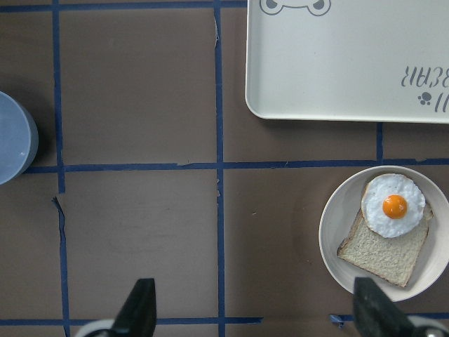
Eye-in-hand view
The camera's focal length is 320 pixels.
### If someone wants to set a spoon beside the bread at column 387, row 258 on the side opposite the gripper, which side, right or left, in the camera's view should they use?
Right.

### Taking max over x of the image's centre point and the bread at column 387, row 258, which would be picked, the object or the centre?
The object.

